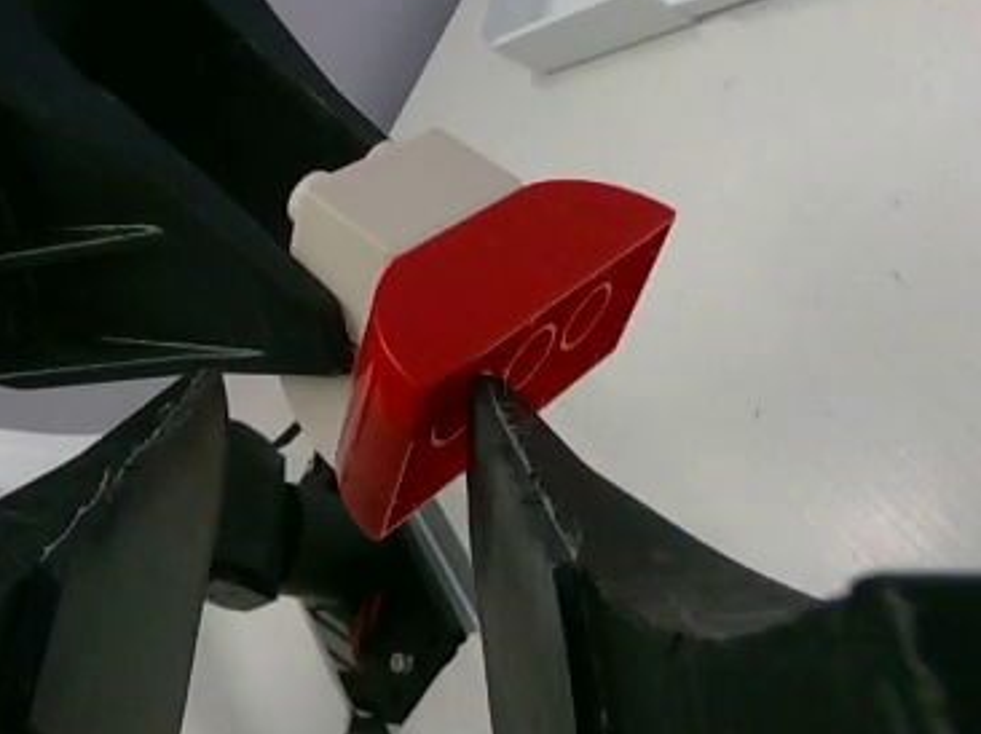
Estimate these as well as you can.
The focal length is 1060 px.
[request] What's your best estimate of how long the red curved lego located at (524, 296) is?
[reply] 2.3 inches
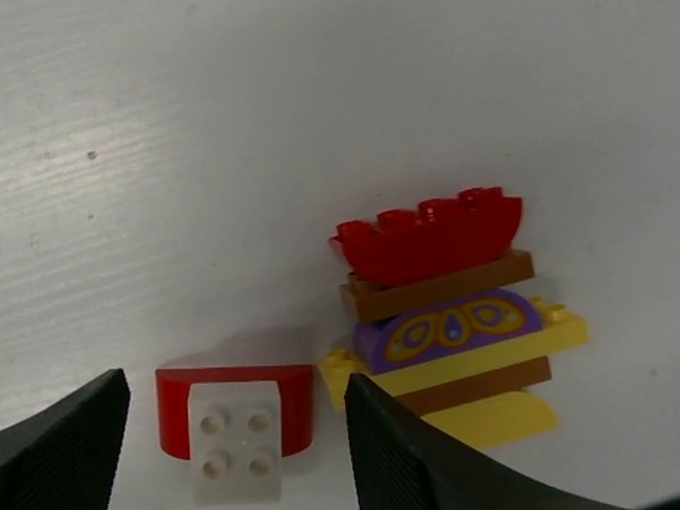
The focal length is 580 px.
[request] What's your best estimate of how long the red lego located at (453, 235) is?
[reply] 2.4 inches
